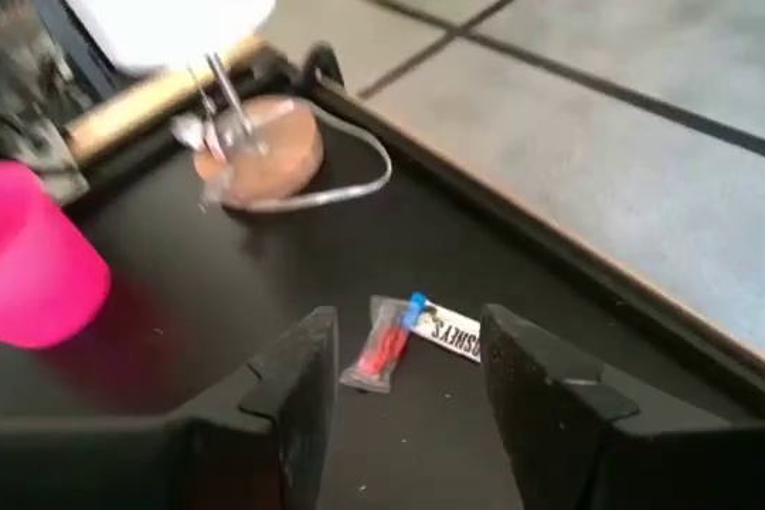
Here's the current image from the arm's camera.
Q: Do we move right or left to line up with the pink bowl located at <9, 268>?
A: left
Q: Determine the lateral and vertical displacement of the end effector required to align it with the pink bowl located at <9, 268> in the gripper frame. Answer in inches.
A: 11.2 in to the left, then 3.2 in down
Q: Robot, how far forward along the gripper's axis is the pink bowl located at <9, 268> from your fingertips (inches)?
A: about 9.0 in
